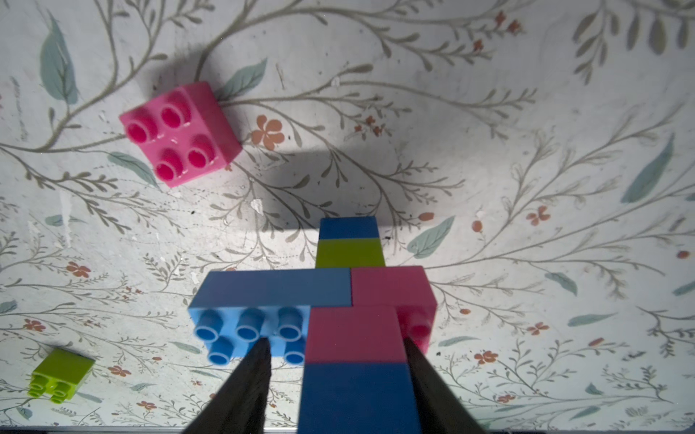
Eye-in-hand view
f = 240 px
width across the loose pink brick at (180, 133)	3.6 centimetres
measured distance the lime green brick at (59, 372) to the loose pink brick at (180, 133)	24.6 centimetres
